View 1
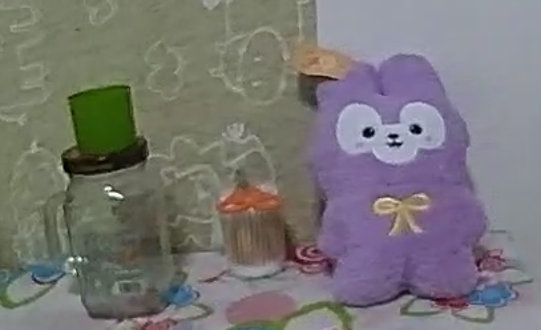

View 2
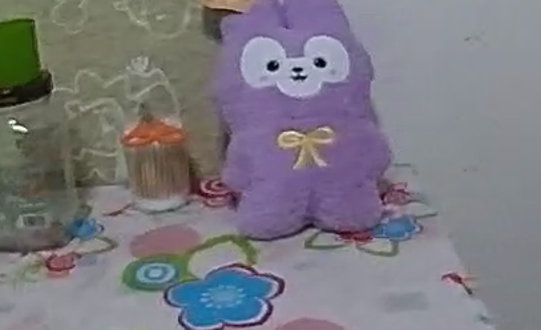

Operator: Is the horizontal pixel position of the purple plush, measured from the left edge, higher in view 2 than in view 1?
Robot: no
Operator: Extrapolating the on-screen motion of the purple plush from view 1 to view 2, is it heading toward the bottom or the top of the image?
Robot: the top
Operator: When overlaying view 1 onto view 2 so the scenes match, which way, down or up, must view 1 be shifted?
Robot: up
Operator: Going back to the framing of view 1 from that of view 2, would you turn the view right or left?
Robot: left
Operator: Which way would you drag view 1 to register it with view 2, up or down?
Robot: up
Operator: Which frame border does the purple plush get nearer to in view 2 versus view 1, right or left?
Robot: left
